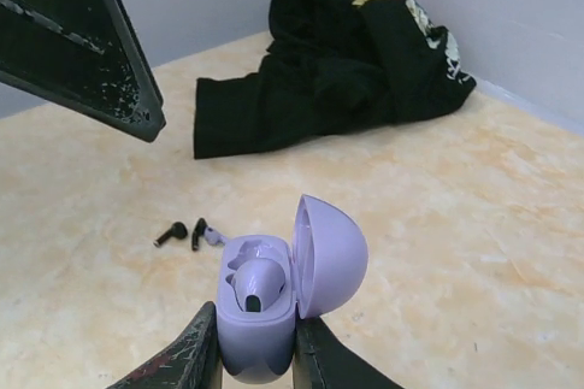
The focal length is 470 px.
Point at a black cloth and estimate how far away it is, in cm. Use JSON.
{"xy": [352, 64], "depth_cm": 52.7}
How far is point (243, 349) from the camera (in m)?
0.115
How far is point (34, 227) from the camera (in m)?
0.456
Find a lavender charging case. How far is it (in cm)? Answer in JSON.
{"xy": [269, 283], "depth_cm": 12.1}
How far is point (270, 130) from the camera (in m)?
0.533
